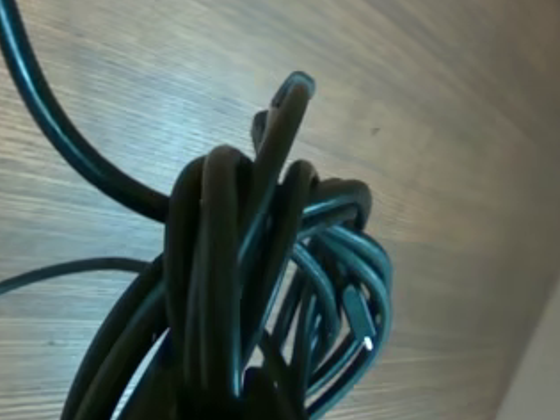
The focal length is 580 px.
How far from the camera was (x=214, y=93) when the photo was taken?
0.321 m

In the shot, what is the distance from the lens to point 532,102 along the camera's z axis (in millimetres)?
608

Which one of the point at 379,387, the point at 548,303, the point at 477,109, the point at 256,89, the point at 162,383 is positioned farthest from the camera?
the point at 548,303

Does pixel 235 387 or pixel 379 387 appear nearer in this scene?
pixel 235 387

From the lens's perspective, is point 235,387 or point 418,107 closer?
point 235,387

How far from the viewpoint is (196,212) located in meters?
0.103

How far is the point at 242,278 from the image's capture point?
0.097m

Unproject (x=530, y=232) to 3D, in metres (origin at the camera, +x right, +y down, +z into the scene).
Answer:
(0.296, 0.026, 0.726)

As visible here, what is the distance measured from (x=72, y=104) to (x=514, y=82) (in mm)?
444

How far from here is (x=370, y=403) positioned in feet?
1.939

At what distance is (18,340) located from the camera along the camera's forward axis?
28.6 cm

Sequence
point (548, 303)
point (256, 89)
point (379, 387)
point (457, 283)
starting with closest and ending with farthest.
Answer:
point (256, 89) < point (379, 387) < point (457, 283) < point (548, 303)

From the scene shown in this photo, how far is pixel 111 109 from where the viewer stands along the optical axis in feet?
0.914

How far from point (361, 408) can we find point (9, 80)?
0.468 metres

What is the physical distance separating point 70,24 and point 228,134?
0.117m

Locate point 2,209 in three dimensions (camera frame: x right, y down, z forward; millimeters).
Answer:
(-130, 0, 256)

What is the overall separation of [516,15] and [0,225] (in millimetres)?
465

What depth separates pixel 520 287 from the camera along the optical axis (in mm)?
768

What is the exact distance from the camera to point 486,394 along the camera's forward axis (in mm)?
822

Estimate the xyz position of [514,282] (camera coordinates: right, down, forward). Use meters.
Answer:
(0.285, 0.088, 0.748)

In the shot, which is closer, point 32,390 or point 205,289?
point 205,289

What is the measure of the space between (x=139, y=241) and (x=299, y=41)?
15.4 cm
